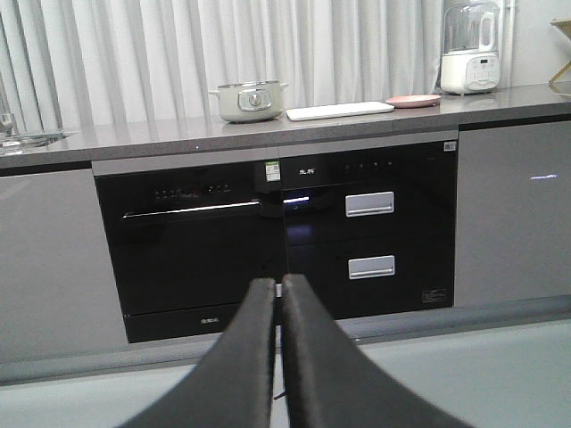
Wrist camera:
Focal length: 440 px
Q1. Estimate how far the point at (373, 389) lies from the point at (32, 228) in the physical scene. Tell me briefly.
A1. About 1.58 m.

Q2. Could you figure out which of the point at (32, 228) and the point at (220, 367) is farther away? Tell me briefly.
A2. The point at (32, 228), by depth.

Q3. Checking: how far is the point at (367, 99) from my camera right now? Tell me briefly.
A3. About 2.04 m from the camera.

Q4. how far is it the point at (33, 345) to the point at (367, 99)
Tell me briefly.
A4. My estimate is 1.67 m.

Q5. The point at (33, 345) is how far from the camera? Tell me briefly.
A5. Its depth is about 1.56 m.

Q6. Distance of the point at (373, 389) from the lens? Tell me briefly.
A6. 0.07 m from the camera.

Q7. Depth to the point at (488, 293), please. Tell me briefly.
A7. 1.63 m from the camera.

